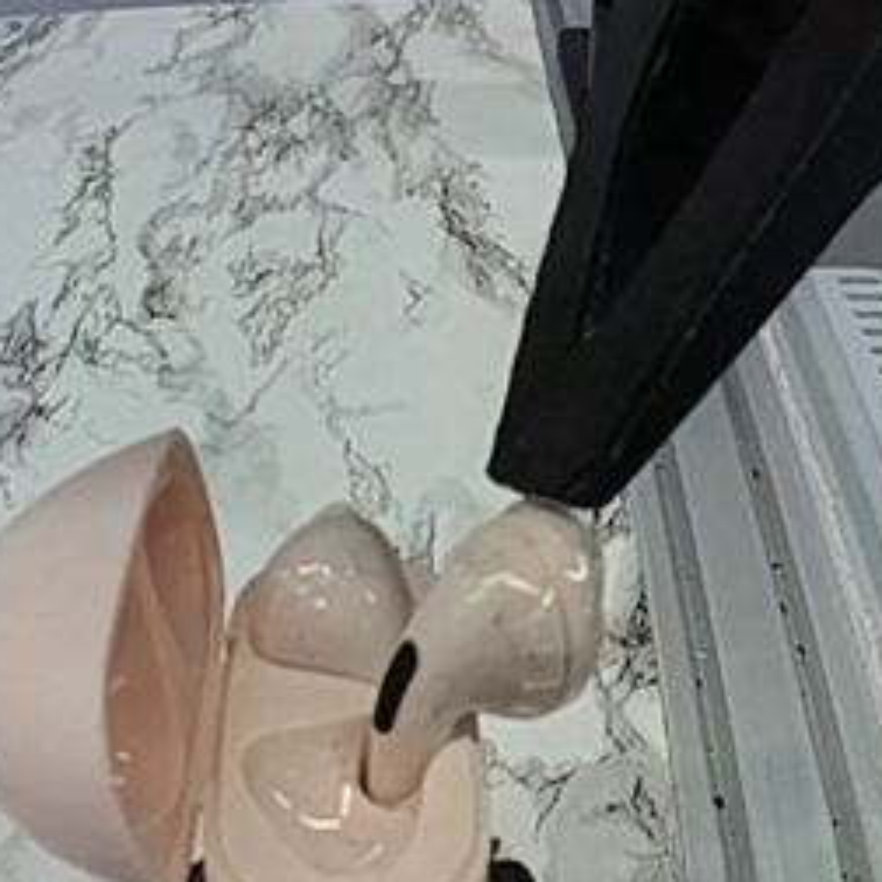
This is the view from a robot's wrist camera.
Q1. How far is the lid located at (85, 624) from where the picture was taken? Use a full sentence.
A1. The depth of the lid located at (85, 624) is 0.075 meters.

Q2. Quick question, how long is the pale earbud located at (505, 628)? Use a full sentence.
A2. The estimated length of the pale earbud located at (505, 628) is 0.024 meters.

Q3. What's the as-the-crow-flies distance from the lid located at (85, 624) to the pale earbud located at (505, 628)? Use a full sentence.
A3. The lid located at (85, 624) and the pale earbud located at (505, 628) are 0.029 meters apart.

